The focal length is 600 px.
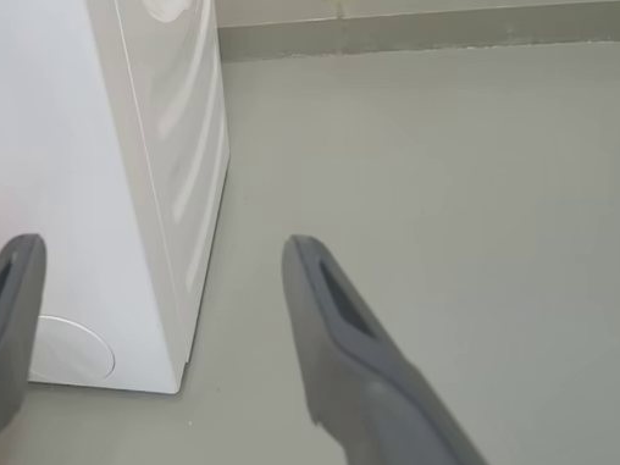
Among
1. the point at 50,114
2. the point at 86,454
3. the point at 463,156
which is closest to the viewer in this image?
the point at 50,114

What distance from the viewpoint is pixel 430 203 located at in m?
0.78

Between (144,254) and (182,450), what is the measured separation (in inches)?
7.76

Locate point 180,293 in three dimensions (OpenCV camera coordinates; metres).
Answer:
(-0.115, 0.057, 0.539)

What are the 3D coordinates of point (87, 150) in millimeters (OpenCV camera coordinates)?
(-141, -51, 366)

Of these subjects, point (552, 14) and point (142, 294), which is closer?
point (142, 294)

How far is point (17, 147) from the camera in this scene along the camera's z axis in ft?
1.19

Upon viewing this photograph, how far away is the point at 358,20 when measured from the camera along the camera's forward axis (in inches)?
39.77

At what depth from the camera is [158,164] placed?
18.02 inches

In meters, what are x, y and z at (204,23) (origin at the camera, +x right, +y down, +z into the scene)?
(-0.109, -0.224, 0.624)

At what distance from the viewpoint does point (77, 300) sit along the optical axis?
0.47 meters

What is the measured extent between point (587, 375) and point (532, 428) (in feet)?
0.26

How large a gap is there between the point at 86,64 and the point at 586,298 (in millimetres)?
538

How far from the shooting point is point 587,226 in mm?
748

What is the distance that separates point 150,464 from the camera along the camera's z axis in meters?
0.52

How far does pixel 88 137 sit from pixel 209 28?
1.122ft

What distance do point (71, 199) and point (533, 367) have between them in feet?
1.41

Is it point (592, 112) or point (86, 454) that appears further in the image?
point (592, 112)

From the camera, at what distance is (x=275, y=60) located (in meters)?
1.10

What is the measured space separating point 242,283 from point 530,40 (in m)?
0.68

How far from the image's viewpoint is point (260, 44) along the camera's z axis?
102.5cm

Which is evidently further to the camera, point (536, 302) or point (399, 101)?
point (399, 101)

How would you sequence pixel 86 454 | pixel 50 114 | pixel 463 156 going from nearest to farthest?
pixel 50 114
pixel 86 454
pixel 463 156
